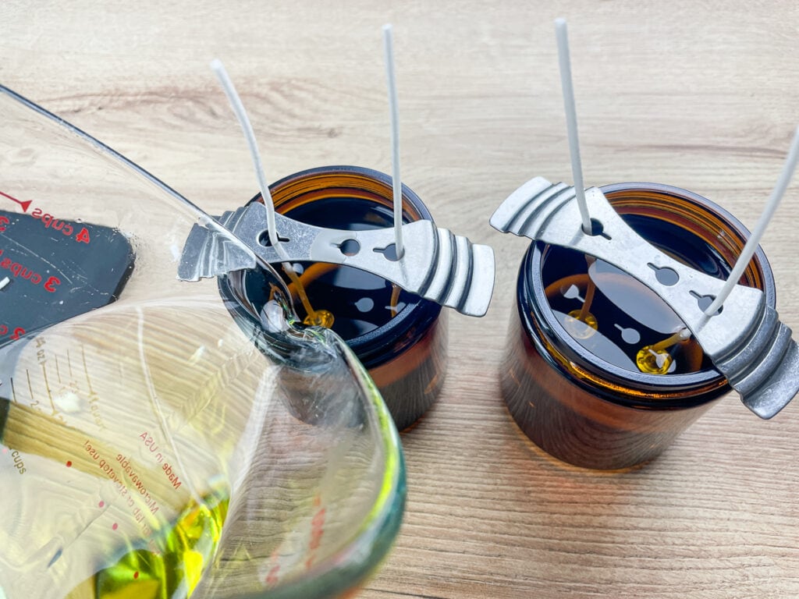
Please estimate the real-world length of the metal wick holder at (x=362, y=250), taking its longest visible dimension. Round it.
Approximately 9 centimetres
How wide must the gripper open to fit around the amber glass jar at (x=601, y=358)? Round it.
Approximately 8 centimetres
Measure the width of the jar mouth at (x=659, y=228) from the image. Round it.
Approximately 8 centimetres
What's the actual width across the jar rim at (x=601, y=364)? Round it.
Approximately 8 centimetres
